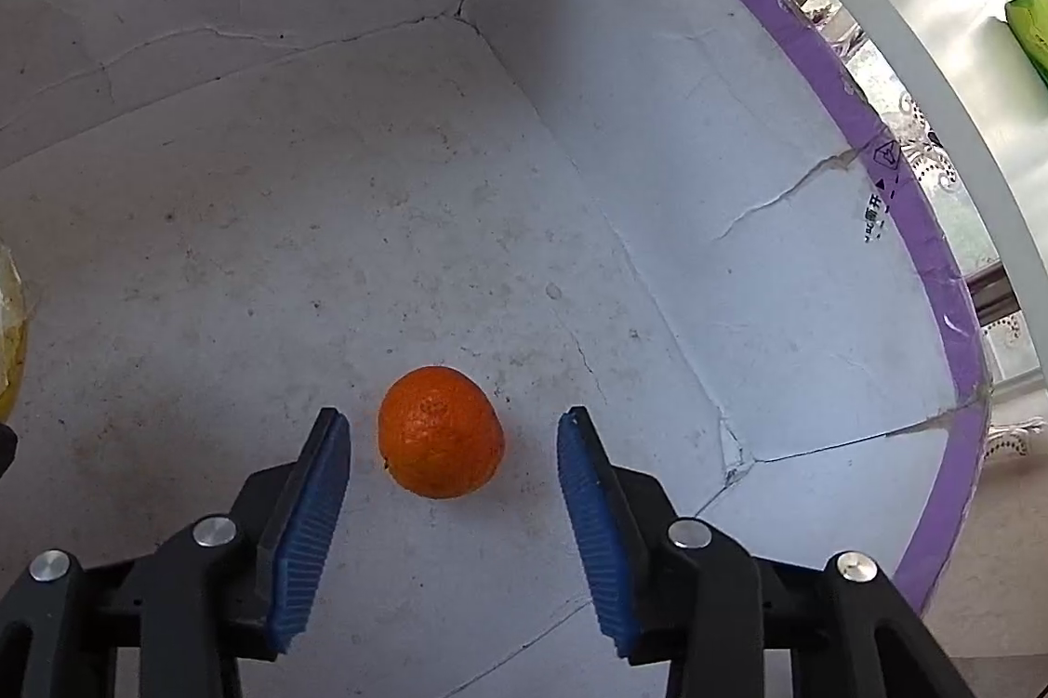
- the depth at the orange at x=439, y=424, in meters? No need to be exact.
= 0.14
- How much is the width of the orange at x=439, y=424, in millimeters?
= 32
